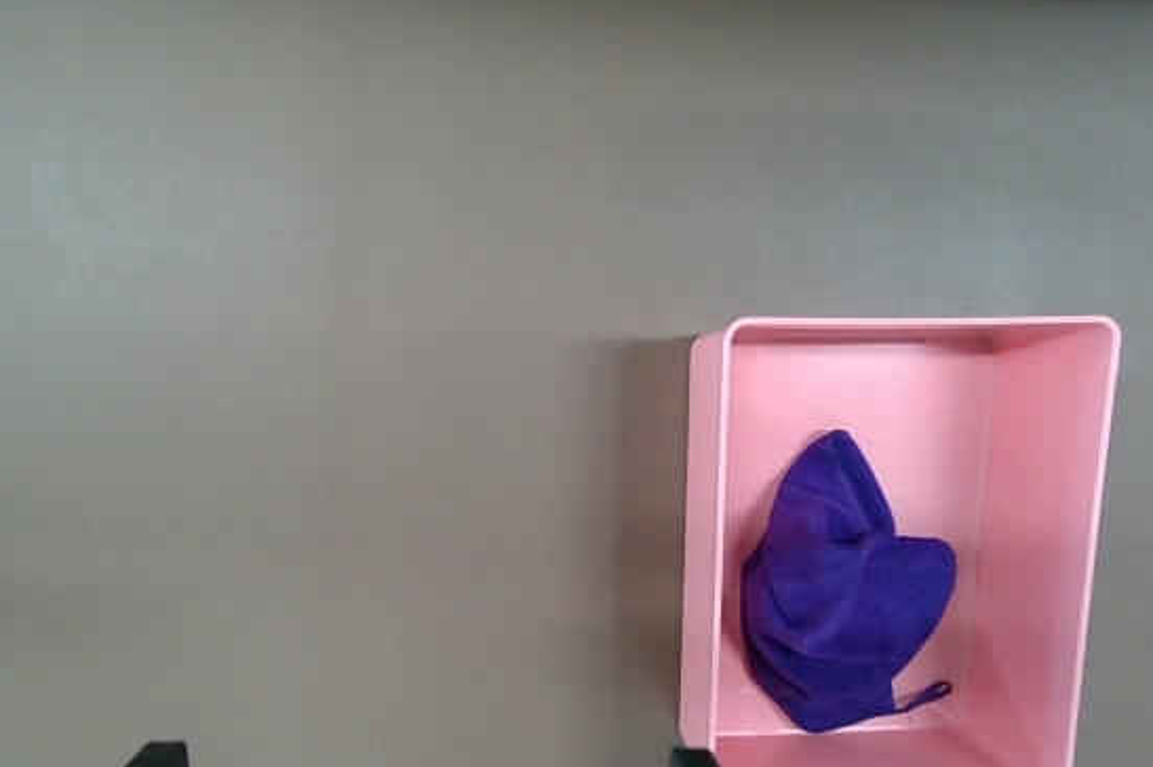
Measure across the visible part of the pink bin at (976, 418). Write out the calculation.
True size ~ 25.1 cm
Edge pixels: (687, 562), (1091, 575)
Size in pixels = sqrt((1091 - 687)**2 + (575 - 562)**2) = 404 px
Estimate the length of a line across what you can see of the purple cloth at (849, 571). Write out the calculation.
True size ~ 21.7 cm
Edge pixels: (849, 437), (849, 723)
Size in pixels = 723 - 437 = 286 px
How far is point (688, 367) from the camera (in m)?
0.57
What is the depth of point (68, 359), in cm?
55.2
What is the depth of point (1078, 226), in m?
0.57
